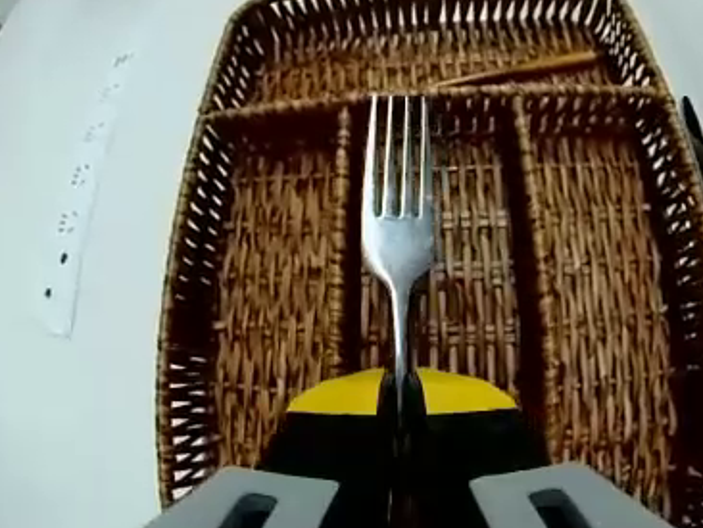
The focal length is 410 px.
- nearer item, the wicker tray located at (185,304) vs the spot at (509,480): the spot at (509,480)
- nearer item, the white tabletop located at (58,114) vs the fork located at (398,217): the fork
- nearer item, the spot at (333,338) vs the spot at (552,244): the spot at (333,338)
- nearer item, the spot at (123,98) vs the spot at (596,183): the spot at (596,183)
